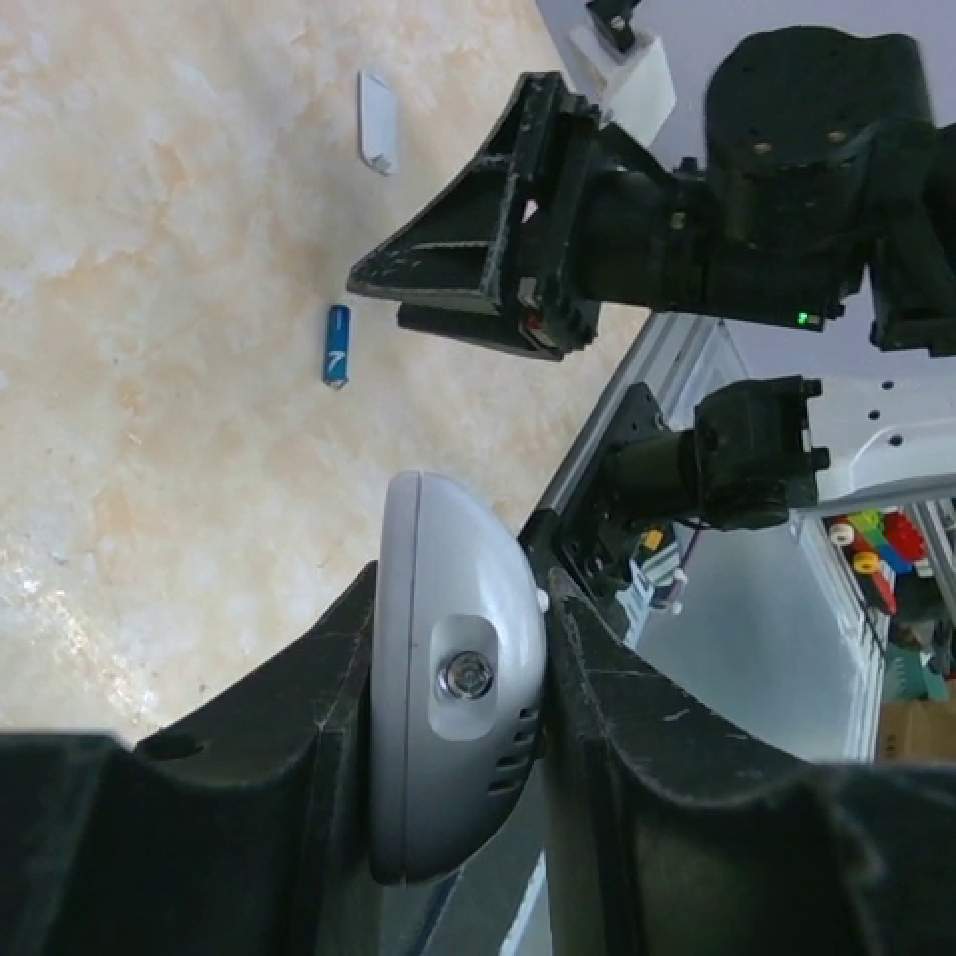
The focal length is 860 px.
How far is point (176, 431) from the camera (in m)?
0.362
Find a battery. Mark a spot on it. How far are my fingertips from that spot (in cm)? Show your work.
Where the fingertips would meet: at (464, 590), depth ≈ 14.9 cm
Battery: at (335, 357), depth ≈ 43.6 cm
Ahead = object depth - fingertip depth = 43.6 - 14.9 = 28.7 cm
Right of the fingertips ≈ -6.5 cm
Down from the fingertips ≈ -8.0 cm
Straight-line distance = sqrt(ahead^2 + right^2 + down^2) = sqrt(28.7^2 + (-6.5)^2 + (-8.0)^2) = 30.5 cm
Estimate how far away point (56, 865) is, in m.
0.030
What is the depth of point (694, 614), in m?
0.694
